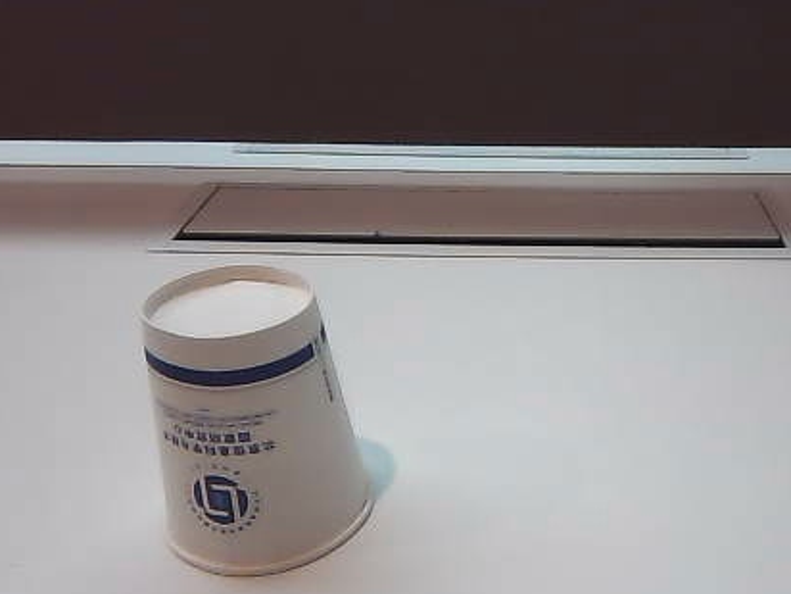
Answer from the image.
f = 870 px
need width of the cup 6.0 cm
What is the depth value of the cup? 28.9 cm
Actual length of the cup, please. 10.7 cm
